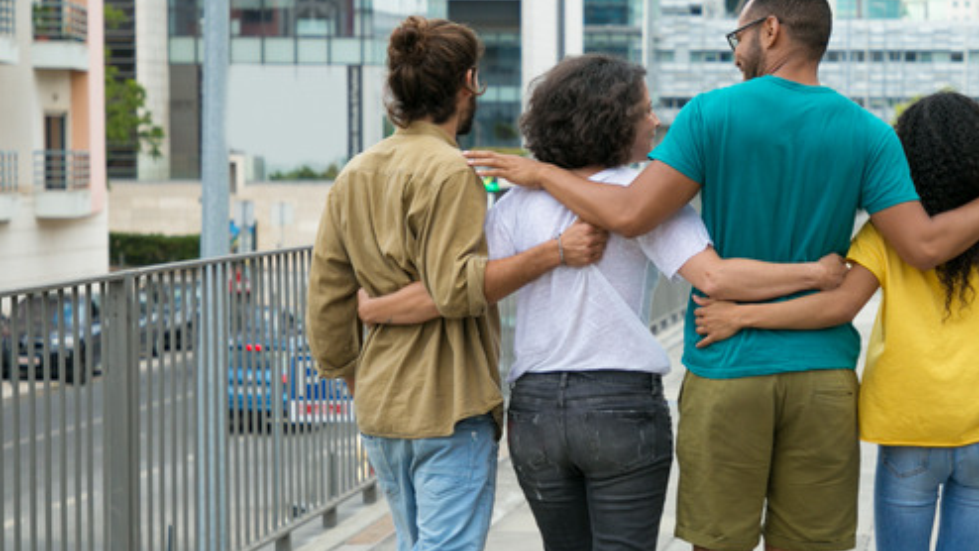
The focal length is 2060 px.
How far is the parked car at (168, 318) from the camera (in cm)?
723.0
